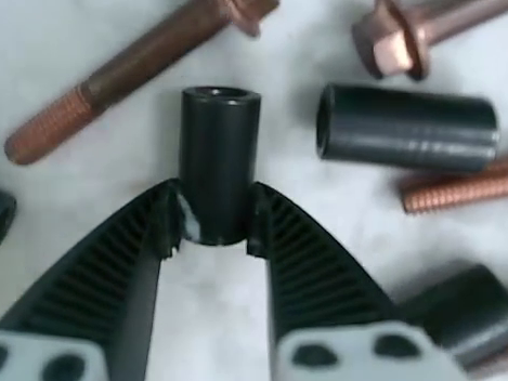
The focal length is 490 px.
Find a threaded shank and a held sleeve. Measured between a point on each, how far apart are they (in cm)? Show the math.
Threaded shank: pixel (476, 182), depth ≈ 10.5 cm
Held sleeve: pixel (218, 140), depth ≈ 9.9 cm
Difference in the image plane ≈ 5.6 cm
Depth difference = 10.5 − 9.9 = 0.6 cm
Straight-line distance = √(difference in the image plane² + depth difference²) = √(5.6² + 0.6²) = 5.6 cm
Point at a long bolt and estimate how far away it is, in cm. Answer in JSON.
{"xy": [454, 14], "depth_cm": 9.0}
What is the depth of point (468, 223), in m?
0.114
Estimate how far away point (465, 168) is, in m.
0.096
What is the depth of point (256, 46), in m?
0.106
